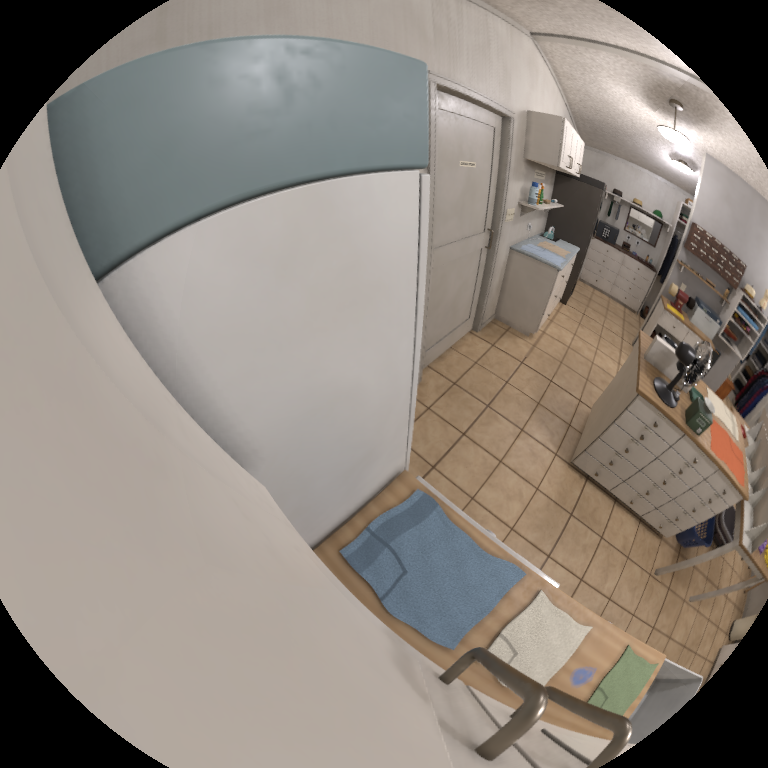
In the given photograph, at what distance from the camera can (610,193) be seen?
224.2 centimetres

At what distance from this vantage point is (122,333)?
3.55 inches

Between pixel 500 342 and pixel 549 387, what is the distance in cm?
67.5

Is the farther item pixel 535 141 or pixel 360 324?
pixel 535 141

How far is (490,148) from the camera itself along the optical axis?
3.943ft

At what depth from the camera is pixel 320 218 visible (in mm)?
185

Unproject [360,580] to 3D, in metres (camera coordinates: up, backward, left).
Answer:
(-0.498, -0.542, 0.060)

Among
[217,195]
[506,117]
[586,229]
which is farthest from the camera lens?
[586,229]

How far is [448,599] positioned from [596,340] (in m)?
3.327

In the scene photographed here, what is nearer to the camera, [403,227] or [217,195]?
[217,195]

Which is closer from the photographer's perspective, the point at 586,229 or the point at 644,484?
the point at 644,484

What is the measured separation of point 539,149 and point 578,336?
6.942ft

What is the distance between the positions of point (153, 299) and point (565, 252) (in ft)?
10.351

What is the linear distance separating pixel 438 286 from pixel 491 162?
1.055 meters

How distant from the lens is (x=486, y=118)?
0.985 meters

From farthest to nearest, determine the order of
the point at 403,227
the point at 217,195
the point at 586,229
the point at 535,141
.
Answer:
1. the point at 586,229
2. the point at 535,141
3. the point at 403,227
4. the point at 217,195

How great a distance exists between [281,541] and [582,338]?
3.445 m

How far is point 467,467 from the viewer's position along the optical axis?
5.423ft

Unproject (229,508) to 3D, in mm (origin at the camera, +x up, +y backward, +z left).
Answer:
(-60, -103, 74)

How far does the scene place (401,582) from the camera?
0.531 metres

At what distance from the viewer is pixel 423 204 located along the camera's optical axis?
0.826 ft

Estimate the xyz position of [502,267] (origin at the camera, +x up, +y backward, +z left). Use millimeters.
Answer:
(1109, -2187, -1128)

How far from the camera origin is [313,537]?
0.573 m
